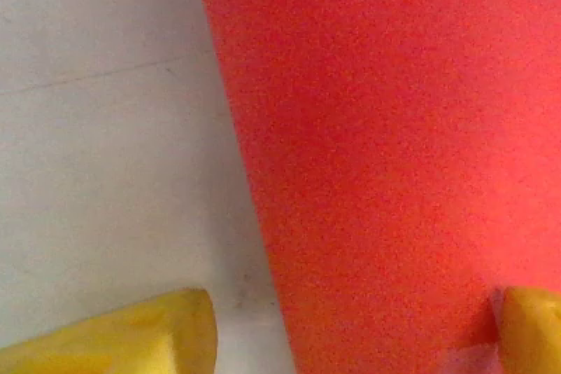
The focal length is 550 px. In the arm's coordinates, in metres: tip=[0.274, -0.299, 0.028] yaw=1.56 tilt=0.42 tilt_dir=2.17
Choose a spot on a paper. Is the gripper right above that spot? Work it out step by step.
Paper: pixel (431, 55)
Spot straight below the gripper: (338, 288)
Error right in the image ≈ 0.018 m
Error up in the image ≈ 0.043 m
Image right, in the arm's axes = (cos(yaw), sin(yaw)) = (cos(1.56), sin(1.56)) = (0.011, 1.000)
Image up, in the arm's axes = (-sin(yaw), cos(yaw)) = (-1.000, 0.011)
Move = error right × image right + error up × image up = 0.018 × (0.011, 1.000) + 0.043 × (-1.000, 0.011) = (-0.043, 0.018) m
Goal = tip + move = (0.274, -0.299) + (-0.043, 0.018) = (0.231, -0.281) m
Distance to move = √((-0.043)² + 0.018²) = 0.047 m
Lined up (within 0.02 m)? 0.047 ≥ 0.02, so no
